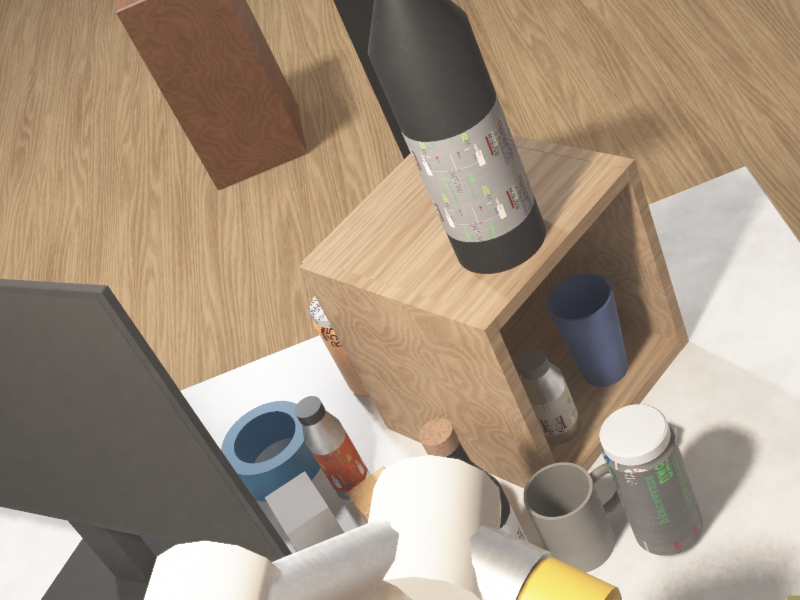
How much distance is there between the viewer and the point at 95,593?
1383 mm

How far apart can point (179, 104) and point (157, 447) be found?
2.238m

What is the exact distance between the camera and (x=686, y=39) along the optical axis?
3.099 metres

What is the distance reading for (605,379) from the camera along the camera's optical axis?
132.1 cm

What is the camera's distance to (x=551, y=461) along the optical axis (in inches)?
48.10

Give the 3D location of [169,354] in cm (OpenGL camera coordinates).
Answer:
(-53.6, -12.7, -291.7)

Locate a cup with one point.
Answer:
[592, 332]

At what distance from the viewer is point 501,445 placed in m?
1.248

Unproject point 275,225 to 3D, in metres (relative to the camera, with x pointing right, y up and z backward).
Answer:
(-0.313, 0.187, -3.152)

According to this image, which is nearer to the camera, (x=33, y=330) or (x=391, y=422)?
(x=33, y=330)

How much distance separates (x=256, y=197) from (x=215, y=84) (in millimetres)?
310

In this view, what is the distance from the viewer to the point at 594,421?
4.263ft

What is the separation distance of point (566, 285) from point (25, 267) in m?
2.451

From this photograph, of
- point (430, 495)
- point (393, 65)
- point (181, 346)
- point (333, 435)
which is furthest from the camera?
point (181, 346)

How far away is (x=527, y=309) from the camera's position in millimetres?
1461

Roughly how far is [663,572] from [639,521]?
5.9cm

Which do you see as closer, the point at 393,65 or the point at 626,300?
the point at 393,65

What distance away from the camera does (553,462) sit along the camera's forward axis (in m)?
1.225
